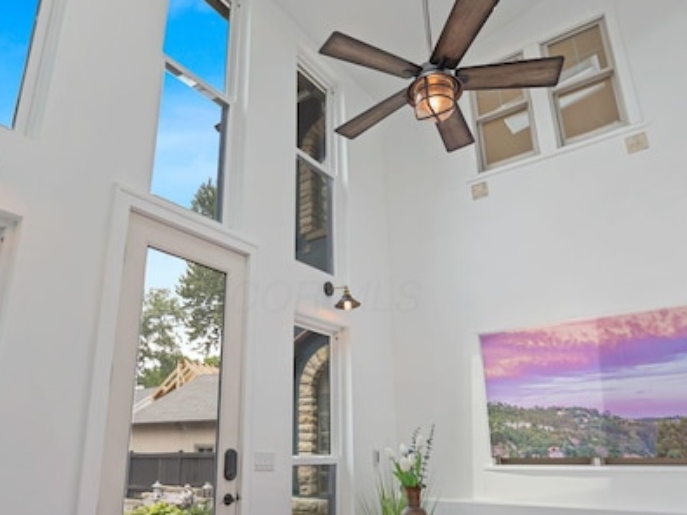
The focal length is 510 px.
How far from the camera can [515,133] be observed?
5051 mm

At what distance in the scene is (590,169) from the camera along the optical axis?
4479mm

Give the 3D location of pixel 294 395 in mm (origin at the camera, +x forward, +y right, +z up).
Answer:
(3759, -373, -1043)

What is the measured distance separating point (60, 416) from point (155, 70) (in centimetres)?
212

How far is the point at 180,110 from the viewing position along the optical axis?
11.4ft

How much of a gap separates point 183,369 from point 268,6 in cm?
319

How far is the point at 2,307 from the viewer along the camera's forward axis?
84.3 inches

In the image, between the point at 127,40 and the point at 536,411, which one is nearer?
the point at 127,40

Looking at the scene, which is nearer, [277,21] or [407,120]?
[277,21]

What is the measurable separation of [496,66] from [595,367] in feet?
8.09

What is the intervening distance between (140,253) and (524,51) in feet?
13.8

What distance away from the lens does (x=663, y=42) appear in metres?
4.50

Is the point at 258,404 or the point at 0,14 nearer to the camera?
the point at 0,14

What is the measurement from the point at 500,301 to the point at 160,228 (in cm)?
292

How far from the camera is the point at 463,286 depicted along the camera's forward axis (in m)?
4.75

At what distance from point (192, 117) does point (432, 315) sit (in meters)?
2.72

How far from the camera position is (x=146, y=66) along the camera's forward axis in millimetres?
3141

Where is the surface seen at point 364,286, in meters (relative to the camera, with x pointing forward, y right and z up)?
(4.87, 0.18, -0.28)

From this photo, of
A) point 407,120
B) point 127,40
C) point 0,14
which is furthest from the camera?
point 407,120

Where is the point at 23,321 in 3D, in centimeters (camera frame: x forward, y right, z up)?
(218, -143, -28)

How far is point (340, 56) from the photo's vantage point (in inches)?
104

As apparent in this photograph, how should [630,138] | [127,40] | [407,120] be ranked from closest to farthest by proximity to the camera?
[127,40], [630,138], [407,120]

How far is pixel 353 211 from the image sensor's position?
500 cm
